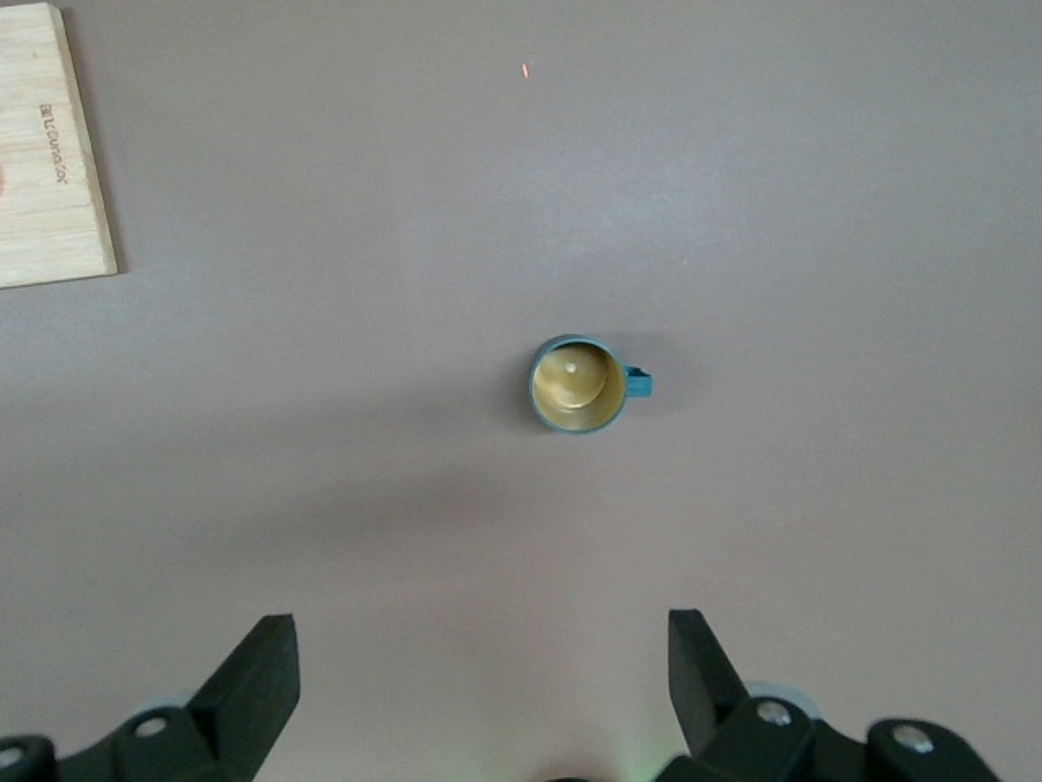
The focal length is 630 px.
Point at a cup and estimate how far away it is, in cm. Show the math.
Position in the image: (580, 386)
Edge pixels: (554, 428), (610, 350)
Size in pixels = sqrt((610 - 554)^2 + (428 - 350)^2) = 96 px
Physical size: about 8.9 cm
Depth = focal length * physical size / size in pixels = 630 * 8.9 / 96 = 58.4 cm
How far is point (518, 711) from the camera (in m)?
0.683
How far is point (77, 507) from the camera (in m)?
0.649
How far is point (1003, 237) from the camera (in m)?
0.589
